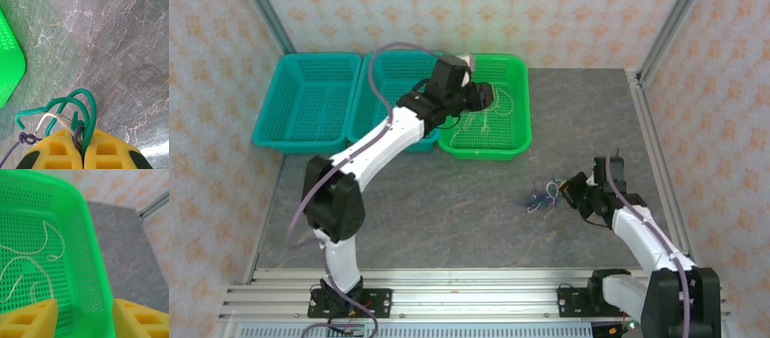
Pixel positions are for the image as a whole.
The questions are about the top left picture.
Measured from the camera, the closer of pixel (x=155, y=105) and pixel (x=73, y=50) is pixel (x=155, y=105).
Pixel (x=28, y=40) sits 8.9 in from the camera.
The camera sees pixel (x=138, y=93) at a depth of 5.1 in.
The depth of pixel (x=50, y=93) is 8.6 in.
From the lens, pixel (x=150, y=154) is about 5.3 in away.
From where the picture was taken, pixel (x=164, y=114) is about 4.7 in away.
The direct distance between pixel (x=138, y=93) and pixel (x=50, y=93) works out to 5.4 in.
